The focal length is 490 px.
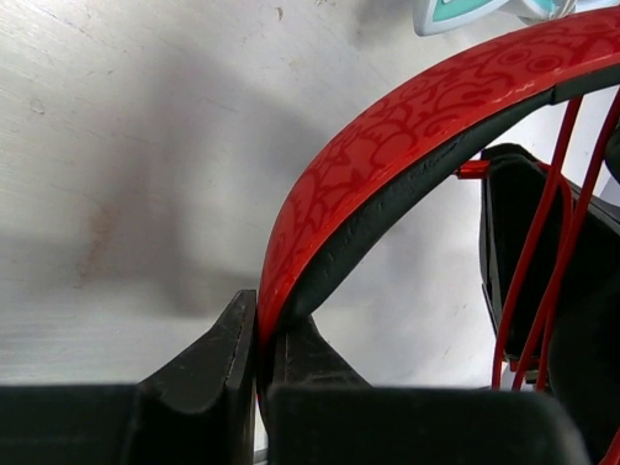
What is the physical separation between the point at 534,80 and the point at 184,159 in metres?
0.101

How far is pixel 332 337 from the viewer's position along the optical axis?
27.2cm

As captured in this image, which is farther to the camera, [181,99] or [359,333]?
[359,333]

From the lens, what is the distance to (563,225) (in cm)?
17.9

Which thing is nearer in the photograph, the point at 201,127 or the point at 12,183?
the point at 12,183

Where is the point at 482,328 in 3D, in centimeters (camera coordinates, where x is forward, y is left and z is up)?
(51.1, -18.1, -10.1)

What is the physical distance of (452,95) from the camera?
0.095 m

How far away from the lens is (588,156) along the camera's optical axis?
52.7cm

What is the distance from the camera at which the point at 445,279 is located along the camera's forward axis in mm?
368

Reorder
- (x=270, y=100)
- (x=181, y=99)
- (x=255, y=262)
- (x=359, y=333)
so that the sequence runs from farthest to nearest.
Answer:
(x=359, y=333), (x=255, y=262), (x=270, y=100), (x=181, y=99)

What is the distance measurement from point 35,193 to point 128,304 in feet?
0.166

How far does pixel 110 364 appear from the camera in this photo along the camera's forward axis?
16.1 cm

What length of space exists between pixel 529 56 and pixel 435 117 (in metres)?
0.021

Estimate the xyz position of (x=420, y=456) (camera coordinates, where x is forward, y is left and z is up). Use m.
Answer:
(0.032, -0.007, -0.015)

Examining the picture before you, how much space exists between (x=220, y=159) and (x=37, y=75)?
2.43 inches

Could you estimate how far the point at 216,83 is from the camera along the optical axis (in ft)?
0.486

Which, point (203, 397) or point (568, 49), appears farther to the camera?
point (568, 49)

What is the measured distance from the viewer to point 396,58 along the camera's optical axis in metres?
0.210

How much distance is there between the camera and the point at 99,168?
13.1 cm

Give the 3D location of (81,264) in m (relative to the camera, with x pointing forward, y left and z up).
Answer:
(0.138, 0.067, -0.009)

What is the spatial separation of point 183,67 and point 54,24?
0.036m

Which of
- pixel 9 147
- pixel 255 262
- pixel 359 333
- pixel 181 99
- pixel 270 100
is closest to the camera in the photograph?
pixel 9 147

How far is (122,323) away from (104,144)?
62 millimetres
